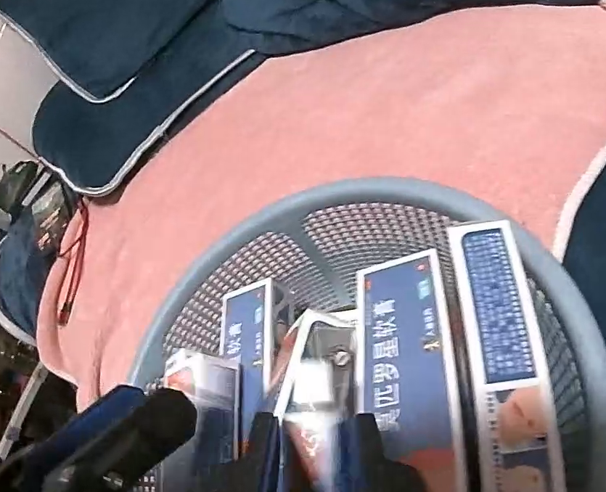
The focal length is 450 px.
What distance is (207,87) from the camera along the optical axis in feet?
1.882

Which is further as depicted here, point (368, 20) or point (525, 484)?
point (368, 20)

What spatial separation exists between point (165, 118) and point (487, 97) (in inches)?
16.77

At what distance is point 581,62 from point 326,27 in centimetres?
30.6

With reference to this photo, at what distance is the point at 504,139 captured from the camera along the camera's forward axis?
0.286 metres

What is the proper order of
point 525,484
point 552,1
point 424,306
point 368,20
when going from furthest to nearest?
point 368,20
point 552,1
point 424,306
point 525,484

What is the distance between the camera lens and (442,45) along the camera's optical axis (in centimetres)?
38.4

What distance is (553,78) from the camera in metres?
0.289

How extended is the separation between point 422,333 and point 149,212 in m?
0.432

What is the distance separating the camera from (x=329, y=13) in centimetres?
48.8

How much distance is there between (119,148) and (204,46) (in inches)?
7.29

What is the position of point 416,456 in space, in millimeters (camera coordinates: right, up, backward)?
(33, -58, -113)

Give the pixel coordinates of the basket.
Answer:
(386, 188)

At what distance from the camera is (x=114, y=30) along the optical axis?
0.569 meters

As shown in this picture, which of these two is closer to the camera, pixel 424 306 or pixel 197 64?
pixel 424 306

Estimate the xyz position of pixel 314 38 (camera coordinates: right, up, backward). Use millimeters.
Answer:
(13, 260, -511)

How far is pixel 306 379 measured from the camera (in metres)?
0.127

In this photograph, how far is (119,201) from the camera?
570mm
